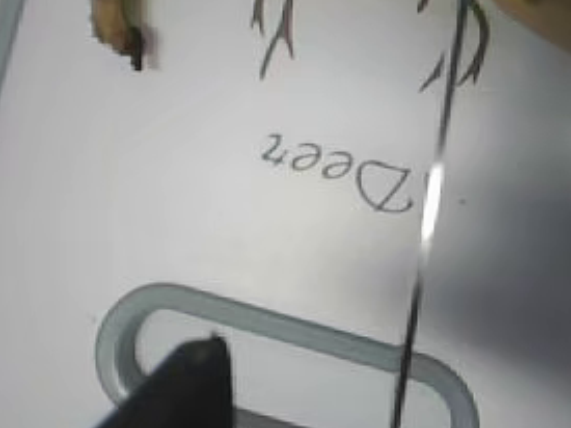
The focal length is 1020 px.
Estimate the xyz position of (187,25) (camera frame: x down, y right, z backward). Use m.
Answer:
(-0.056, -0.029, -0.303)

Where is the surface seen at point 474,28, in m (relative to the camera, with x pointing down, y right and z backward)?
(-0.053, 0.054, -0.285)

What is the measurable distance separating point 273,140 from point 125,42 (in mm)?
50

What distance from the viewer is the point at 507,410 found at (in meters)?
0.286

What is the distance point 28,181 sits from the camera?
0.316 metres

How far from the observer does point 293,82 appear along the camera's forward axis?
0.972 ft

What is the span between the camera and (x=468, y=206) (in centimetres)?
28.7

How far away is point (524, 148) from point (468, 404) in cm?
7.4

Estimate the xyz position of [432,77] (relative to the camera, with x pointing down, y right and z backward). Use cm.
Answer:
(-3.9, 4.2, -28.8)

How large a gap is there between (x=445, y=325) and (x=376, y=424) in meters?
0.035

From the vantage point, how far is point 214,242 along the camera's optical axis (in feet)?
0.994

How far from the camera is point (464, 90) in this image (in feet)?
0.938

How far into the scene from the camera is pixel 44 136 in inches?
12.37

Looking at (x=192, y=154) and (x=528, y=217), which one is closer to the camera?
(x=528, y=217)

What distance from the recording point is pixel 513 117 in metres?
0.283

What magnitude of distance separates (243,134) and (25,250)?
7.5cm

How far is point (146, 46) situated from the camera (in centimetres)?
30.6

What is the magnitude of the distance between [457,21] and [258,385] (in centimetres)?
12.0

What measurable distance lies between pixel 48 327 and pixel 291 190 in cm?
8.4
